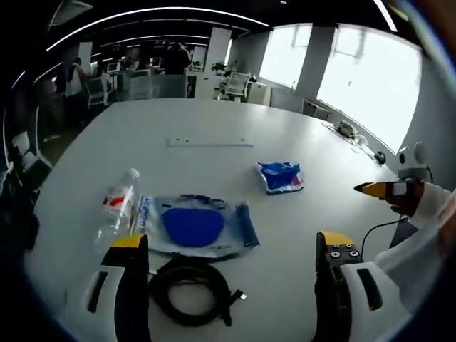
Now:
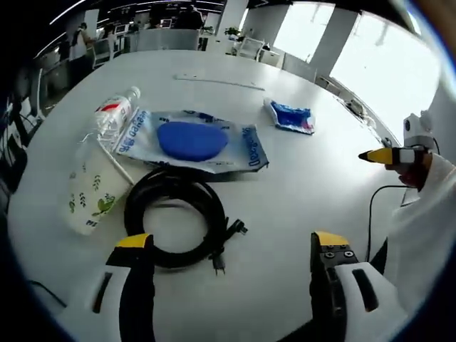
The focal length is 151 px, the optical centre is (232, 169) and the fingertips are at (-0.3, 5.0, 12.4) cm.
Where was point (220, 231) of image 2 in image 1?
[225, 300]
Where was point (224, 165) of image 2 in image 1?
[223, 249]
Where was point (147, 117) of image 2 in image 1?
[151, 204]
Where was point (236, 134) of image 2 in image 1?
[231, 214]
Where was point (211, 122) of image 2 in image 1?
[208, 204]
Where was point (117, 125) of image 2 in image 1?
[127, 217]
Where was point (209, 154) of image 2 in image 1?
[210, 240]
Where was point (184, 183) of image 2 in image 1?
[194, 268]
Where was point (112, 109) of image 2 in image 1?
[119, 204]
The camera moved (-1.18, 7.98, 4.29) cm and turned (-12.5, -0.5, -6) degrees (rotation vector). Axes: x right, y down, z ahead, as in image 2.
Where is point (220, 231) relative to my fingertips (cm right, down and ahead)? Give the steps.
Same point in image 1: (225, 300)
Lens distortion: too large to triangulate
Depth ≈ 14.1 cm
Right of the camera ≈ -1.2 cm
Down from the camera ≈ 6.2 cm
From the fingertips = (right, down, depth) - fingertips = (-1.2, 6.2, 14.1) - (-0.3, 5.0, 12.4) = (-0.9, 1.2, 1.7) cm
Is that point where the fingertips would close? no
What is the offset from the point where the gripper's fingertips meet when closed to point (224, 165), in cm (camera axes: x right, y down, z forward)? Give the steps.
Same point in image 1: (223, 249)
Lens distortion: too large to triangulate
Depth ≈ 19.6 cm
Right of the camera = (x - centre x) * depth / focal length = (224 - 232) * 19.6 / 151 = -1.0 cm
Down from the camera = (y - centre y) * depth / focal length = (165 - 169) * 19.6 / 151 = -0.5 cm
From the fingertips = (right, down, depth) - fingertips = (-1.0, -0.5, 19.6) - (-0.3, 5.0, 12.4) = (-0.7, -5.5, 7.2) cm
Is that point where the fingertips would close? no
